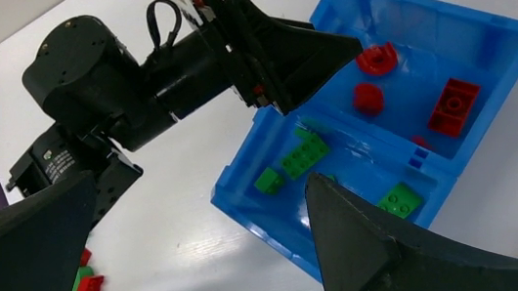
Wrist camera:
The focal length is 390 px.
Cropping away the upper part of the picture bit by bit, which of the green brick at 313,149 or the green lego at 402,200 is the last to remain?
=> the green lego
If a scanner read this picture from top to bottom, which of the green brick at 313,149 or the green lego at 402,200 would get scanned last?
=> the green lego
Would the green lego at 402,200 have to move rightward in the picture to reach its centre?
=> no
If the photo were cut vertically halfway between the green brick at 313,149 and the green lego at 402,200, would the green brick at 313,149 be on the right or left piece?
=> left
